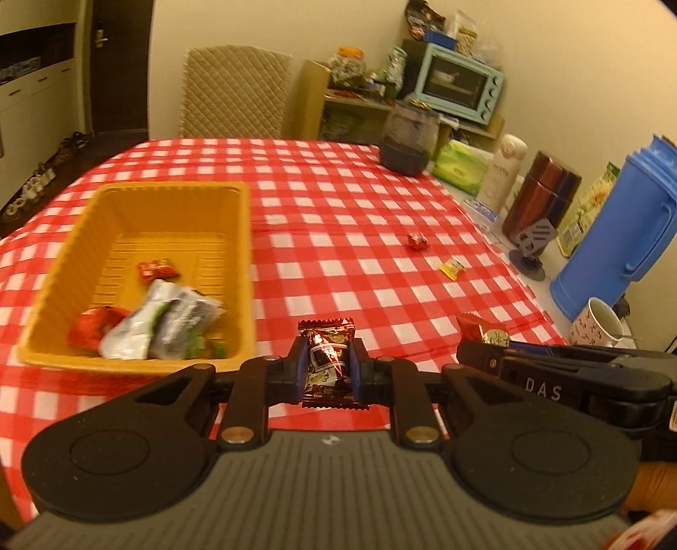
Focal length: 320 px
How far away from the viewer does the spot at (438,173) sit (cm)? 73.7 cm
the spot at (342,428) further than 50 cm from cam no
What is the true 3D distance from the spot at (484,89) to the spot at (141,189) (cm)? 150.2 cm
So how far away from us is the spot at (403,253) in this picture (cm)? 46.3 cm
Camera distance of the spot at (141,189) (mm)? 353 mm
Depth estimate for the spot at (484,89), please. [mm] 1203 mm
